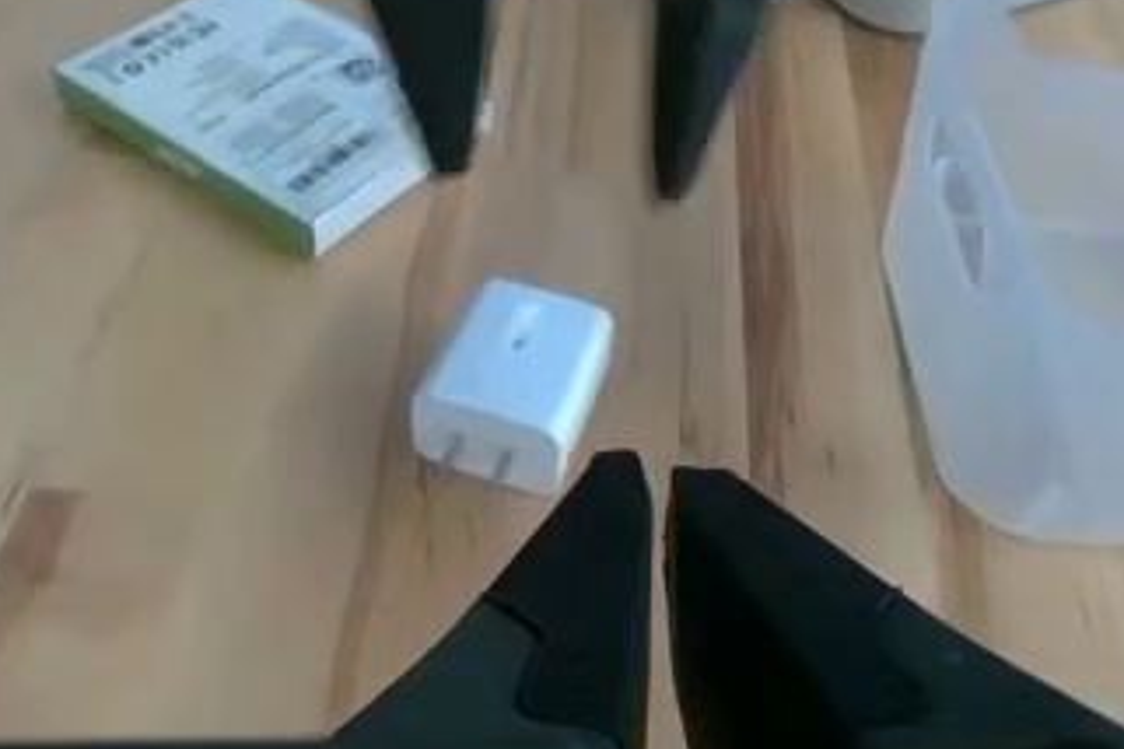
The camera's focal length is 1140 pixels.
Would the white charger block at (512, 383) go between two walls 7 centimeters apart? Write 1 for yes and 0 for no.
1

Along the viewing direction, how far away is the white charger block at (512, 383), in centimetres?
It's about 28 centimeters away.

